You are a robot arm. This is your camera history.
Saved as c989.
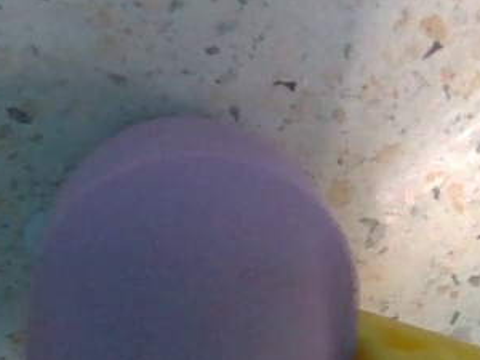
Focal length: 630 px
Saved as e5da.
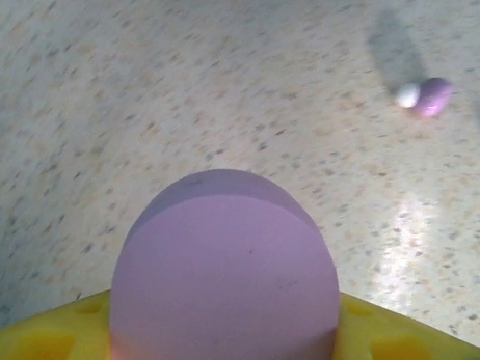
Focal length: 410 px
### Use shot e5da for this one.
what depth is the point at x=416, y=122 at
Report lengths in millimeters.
around 215 mm

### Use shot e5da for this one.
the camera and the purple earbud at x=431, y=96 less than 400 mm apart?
yes

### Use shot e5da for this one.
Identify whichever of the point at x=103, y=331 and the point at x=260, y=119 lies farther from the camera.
the point at x=260, y=119

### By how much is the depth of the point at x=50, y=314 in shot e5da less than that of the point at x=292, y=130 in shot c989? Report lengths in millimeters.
22 mm

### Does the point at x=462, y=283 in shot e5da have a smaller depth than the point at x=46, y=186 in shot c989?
no

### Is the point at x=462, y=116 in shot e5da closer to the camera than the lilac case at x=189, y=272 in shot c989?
no

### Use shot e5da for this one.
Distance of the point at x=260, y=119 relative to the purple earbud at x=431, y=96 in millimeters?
around 87 mm

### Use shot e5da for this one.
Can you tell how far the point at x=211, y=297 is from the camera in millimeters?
around 67 mm

